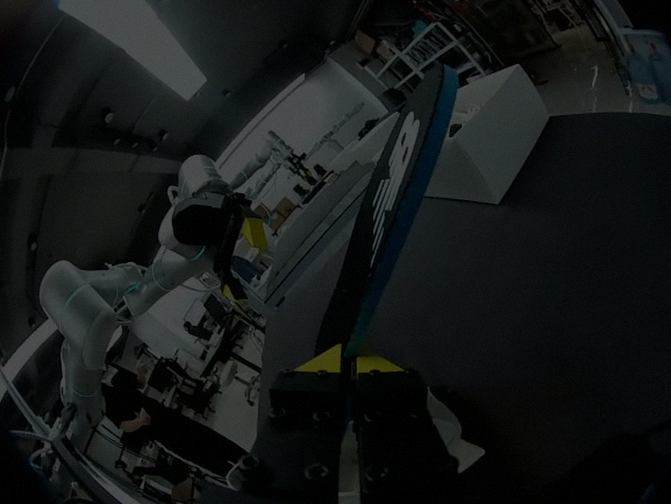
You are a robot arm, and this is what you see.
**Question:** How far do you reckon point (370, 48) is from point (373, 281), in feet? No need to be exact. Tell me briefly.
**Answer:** Around 17 ft, point to point.

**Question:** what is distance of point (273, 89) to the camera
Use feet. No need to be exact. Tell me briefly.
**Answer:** 13 ft or so.

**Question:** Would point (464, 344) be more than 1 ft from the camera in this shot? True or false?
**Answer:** false

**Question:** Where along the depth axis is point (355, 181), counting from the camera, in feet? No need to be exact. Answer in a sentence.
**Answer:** That's 5 ft.

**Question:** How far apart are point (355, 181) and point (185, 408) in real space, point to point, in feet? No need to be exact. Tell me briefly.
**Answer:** Straight line: 17 ft.

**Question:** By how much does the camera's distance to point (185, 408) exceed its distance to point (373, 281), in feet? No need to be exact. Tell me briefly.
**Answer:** Around 11 ft deeper.

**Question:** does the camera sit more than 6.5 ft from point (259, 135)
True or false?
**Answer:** true

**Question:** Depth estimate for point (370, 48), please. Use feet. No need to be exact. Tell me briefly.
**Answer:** About 11 ft.

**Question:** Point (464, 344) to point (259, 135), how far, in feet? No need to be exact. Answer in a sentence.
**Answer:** I get 16 ft.

